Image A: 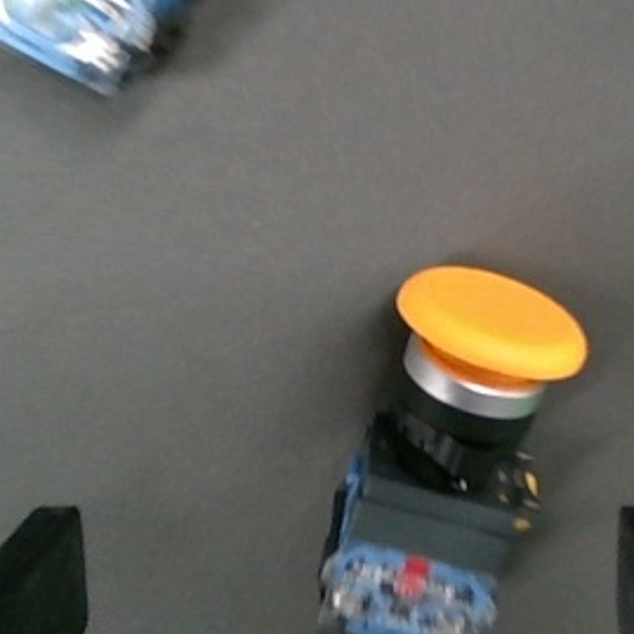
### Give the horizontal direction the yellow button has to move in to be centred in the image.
Left.

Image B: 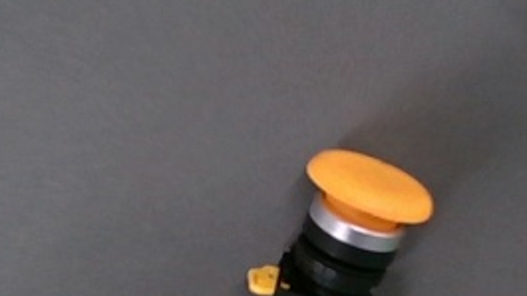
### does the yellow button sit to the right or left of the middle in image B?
Right.

